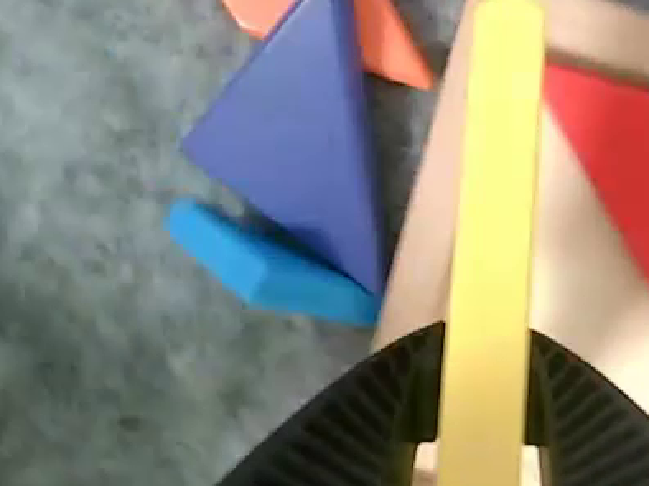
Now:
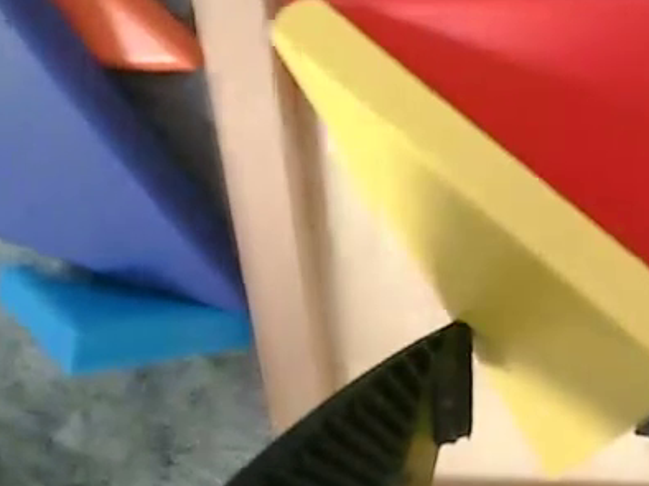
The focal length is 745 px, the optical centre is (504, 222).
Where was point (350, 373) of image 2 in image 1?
hidden
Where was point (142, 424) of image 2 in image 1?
[228, 373]
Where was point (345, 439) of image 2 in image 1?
on the gripper
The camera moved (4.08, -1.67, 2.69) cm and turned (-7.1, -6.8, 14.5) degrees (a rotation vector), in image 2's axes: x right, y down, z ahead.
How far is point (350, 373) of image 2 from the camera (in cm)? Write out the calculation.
In image 1: hidden, so can't triangulate
Estimated depth ≈ 14.8 cm
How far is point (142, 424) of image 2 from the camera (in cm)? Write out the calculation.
In image 1: (228, 373)
Lens distortion: small
Corrected for the turn = (228, 373) rotated by (7.1, 6.8, -14.5) degrees = (361, 326)
Shift in x = 361 − 142 = 219 px
Pixels from centre = 361 − 504 = -143 px
Depth = (focal length × move right − pixels from centre × move ahead) / shift = (745 × 4.08 − (-143) × 2.69) / 219 = (3039.6 − (-384.67)) / 219 = 3424.27 / 219 = 15.6 cm
